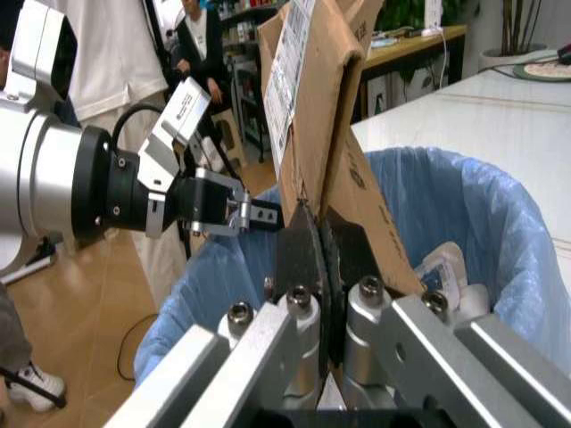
Next: point (119, 176) or point (44, 309), which is closer to the camera?
(a) point (119, 176)
(b) point (44, 309)
Answer: (a)
Which is farther out, point (508, 81) or point (493, 132)?
(a) point (508, 81)
(b) point (493, 132)
Answer: (a)
What distance separates point (481, 45) from the camera?
(a) 464.1 cm
(b) 238.8 cm
Answer: (b)
What's the z-distance of point (308, 226) from the camera?
(a) 8.0 cm
(b) 18.1 cm
(c) 27.3 cm
(d) 12.0 cm
Answer: (d)
Say how far point (44, 309) is from point (308, 226).
(a) 419.2 cm
(b) 229.4 cm
(c) 766.1 cm
Answer: (b)
Tell me the distance from the viewpoint to point (299, 103).
(a) 14.3 cm
(b) 3.8 cm
(c) 7.4 cm
Answer: (a)
